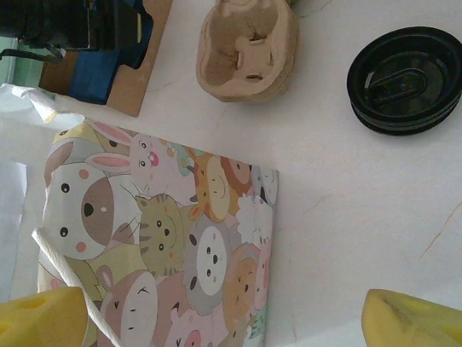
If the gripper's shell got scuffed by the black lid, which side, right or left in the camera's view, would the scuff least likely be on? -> Left
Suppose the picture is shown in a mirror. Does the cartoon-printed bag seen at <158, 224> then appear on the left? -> No
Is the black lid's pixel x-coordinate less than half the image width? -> No
